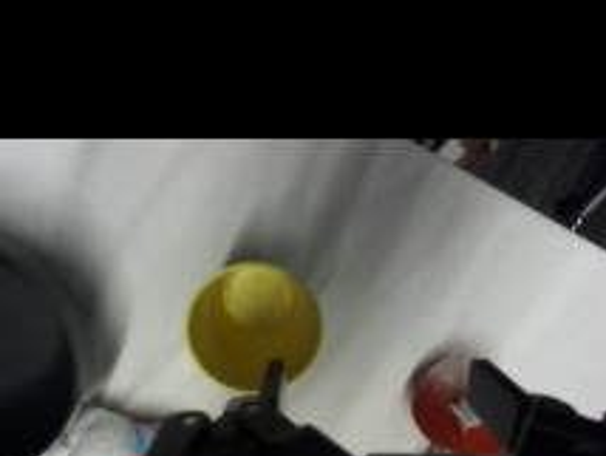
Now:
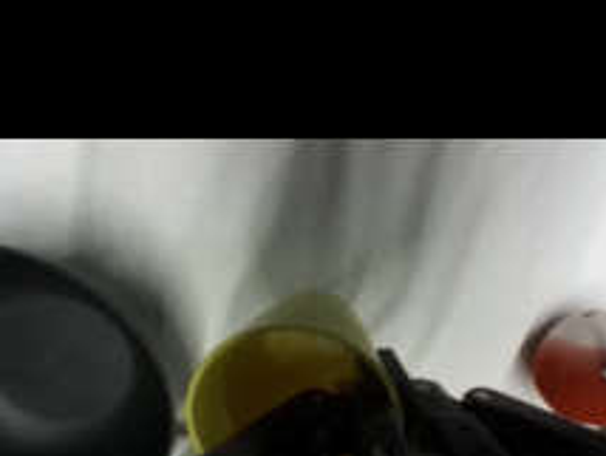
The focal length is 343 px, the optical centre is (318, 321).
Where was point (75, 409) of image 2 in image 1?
out of view
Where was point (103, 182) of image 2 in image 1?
[54, 176]
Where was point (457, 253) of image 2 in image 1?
[361, 287]
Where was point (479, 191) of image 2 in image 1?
[385, 239]
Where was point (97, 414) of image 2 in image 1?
[18, 377]
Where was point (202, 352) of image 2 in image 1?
[124, 336]
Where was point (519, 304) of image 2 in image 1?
[411, 339]
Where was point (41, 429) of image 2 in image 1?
out of view
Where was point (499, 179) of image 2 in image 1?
[403, 233]
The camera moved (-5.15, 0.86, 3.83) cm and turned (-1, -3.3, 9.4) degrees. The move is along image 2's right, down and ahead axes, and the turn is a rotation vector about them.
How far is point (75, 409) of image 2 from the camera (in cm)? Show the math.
In image 1: out of view, so can't triangulate
Estimated depth ≈ 23.1 cm
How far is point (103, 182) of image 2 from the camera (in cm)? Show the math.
In image 1: (54, 176)
Lens distortion: small
With the camera's turn undone = (54, 176) rotated by (1, 3.3, -9.4) degrees = (63, 217)
Disparity in x = 63 - 103 = -40 px
Pixels from centre = 63 - 318 = -255 px
Depth = (focal length * move right - pixels from centre * move ahead) / disparity = (343 * (-5.15) - (-255) * 3.83) / (-40) = (-1766.45 - (-976.65)) / (-40) = -789.8 / (-40) = 19.7 cm
